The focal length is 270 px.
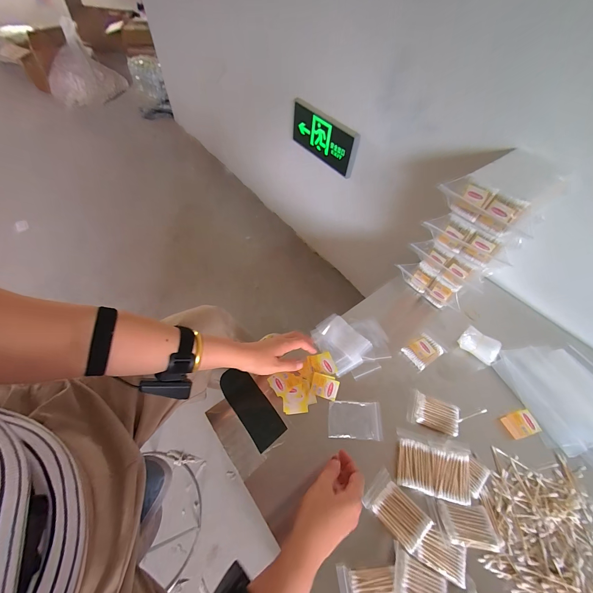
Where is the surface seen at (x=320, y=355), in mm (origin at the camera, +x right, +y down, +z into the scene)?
(52, 127, 572)

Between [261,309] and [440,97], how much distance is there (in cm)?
96.7

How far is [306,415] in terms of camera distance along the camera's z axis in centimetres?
51.1

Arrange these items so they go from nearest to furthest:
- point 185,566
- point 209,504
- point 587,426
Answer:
point 587,426 → point 185,566 → point 209,504

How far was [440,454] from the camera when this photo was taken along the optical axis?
453mm

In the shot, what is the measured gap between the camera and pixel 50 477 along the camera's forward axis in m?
0.27

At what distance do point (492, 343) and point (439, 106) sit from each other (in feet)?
1.90

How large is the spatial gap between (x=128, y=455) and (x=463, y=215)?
0.70m

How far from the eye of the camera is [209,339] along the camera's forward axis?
413mm

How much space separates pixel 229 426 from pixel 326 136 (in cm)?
93.1

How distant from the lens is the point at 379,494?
1.422 ft

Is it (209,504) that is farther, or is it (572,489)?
(209,504)

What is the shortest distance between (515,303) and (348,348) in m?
0.49

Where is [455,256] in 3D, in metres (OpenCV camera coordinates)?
(0.348, -0.087, 0.579)

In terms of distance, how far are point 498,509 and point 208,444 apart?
0.76m

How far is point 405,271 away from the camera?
2.288 feet

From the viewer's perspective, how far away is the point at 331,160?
97.0 cm

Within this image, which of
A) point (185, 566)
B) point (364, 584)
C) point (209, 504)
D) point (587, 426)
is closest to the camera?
point (364, 584)

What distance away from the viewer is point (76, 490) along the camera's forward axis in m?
0.29

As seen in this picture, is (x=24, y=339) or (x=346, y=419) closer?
(x=24, y=339)

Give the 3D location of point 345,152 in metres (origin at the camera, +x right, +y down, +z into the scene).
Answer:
(0.168, -0.490, 0.902)

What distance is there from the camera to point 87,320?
0.30 meters

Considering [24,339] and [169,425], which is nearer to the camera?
[24,339]
